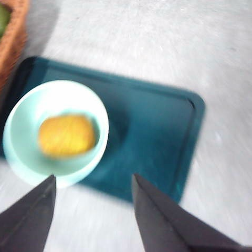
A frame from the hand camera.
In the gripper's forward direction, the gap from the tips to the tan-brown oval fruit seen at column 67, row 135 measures 14.5 cm.
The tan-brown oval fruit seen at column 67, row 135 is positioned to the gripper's left.
